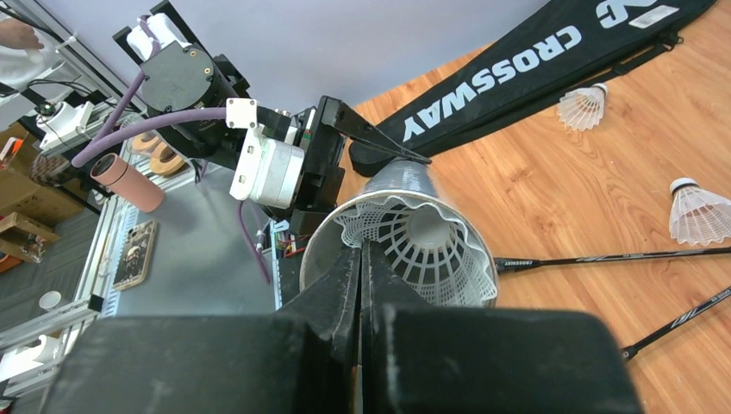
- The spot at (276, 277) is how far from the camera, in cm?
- 59.8cm
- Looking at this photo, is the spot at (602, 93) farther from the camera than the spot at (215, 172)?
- nope
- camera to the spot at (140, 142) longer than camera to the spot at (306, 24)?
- yep
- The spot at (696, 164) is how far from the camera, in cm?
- 46.2cm
